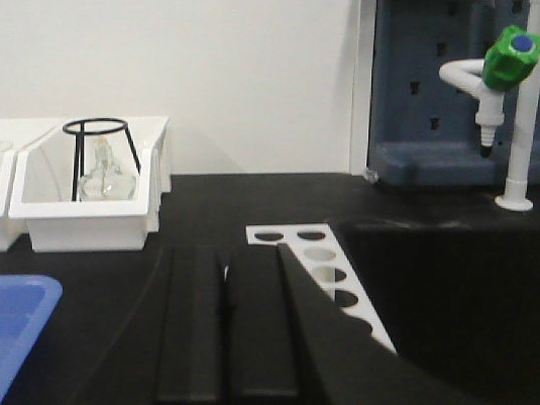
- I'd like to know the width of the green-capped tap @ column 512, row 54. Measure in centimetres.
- Looks like 3.9 cm.
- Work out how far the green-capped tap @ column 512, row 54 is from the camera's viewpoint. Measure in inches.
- It's about 16.9 in away.
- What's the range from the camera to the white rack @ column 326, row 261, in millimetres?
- Around 374 mm.
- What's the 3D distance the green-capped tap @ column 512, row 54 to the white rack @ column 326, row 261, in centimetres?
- The distance is about 24.4 cm.
